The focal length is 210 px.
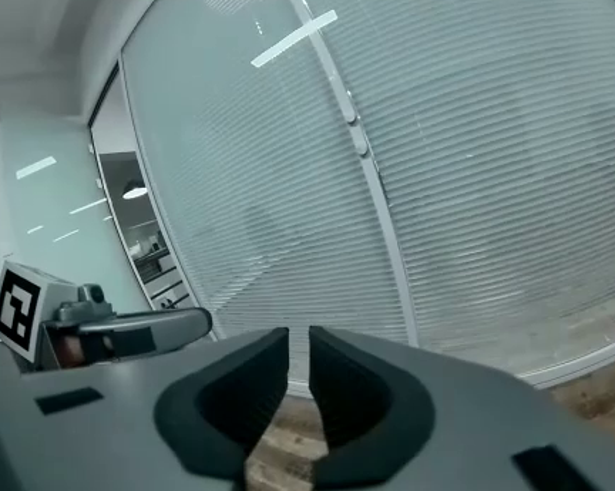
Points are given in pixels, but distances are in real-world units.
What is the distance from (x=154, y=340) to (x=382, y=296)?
2.388ft

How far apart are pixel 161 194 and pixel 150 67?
73.7cm

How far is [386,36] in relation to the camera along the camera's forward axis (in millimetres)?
443

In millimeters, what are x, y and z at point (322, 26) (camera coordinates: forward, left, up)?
(485, -58, 690)

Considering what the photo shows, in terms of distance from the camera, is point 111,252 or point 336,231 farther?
point 111,252

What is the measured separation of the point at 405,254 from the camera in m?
0.655

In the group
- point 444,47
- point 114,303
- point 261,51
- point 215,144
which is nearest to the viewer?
point 444,47

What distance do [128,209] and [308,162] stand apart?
91.92 inches

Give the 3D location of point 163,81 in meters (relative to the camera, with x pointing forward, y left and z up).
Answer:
(0.774, 0.731, 0.821)

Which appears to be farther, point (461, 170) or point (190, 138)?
point (190, 138)

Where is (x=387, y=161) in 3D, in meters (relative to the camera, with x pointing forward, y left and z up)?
(0.584, -0.239, 0.243)

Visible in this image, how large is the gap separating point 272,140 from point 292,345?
0.921 metres

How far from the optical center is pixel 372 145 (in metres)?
0.583

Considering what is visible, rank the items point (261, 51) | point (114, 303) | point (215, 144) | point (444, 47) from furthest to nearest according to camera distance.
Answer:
1. point (114, 303)
2. point (215, 144)
3. point (261, 51)
4. point (444, 47)

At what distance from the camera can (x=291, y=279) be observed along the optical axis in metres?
0.871

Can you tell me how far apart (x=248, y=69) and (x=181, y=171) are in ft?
1.880

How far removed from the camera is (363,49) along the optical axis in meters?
0.482

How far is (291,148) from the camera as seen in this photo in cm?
68.2

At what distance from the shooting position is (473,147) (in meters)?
0.478

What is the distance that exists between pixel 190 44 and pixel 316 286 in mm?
1222

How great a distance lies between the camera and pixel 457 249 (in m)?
0.590

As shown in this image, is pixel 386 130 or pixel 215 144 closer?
pixel 386 130

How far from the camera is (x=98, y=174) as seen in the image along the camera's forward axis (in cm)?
141.0
